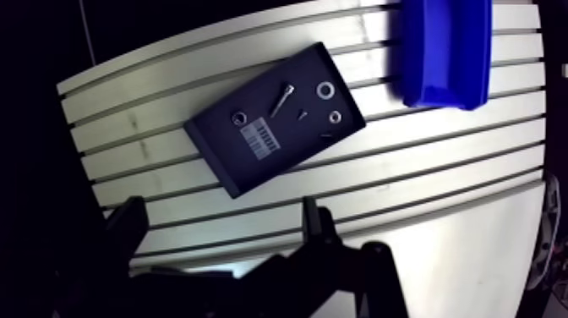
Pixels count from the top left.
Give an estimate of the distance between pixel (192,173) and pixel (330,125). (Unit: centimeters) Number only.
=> 21.2
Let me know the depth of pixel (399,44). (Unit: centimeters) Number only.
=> 40.3
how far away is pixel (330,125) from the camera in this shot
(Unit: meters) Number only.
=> 0.435
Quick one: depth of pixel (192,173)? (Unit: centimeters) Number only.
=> 46.8
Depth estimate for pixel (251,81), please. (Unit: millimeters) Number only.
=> 399
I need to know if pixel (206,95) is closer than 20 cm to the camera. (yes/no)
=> No.
